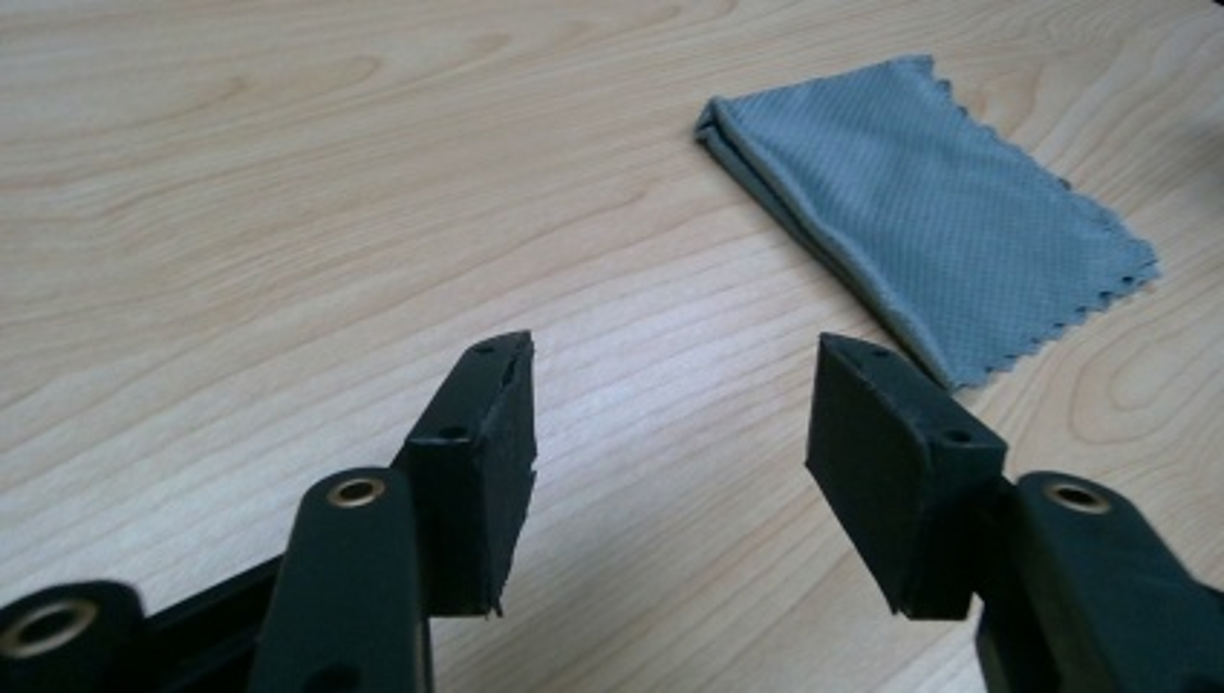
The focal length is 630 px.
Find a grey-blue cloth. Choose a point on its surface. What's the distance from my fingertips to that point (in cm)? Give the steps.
Where the fingertips would meet: pixel (665, 388), depth ≈ 11.4 cm
Grey-blue cloth: pixel (980, 255), depth ≈ 20.7 cm
Ahead = object depth − fingertip depth = 20.7 − 11.4 = 9.3 cm
Right of the fingertips ≈ 11.3 cm
Down from the fingertips ≈ -3.8 cm
Distance = √(ahead² + right² + down²) = √(9.3² + 11.3² + (-3.8)²) = 15.1 cm
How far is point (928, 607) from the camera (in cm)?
7.3
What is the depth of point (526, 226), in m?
0.181
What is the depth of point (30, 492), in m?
0.119
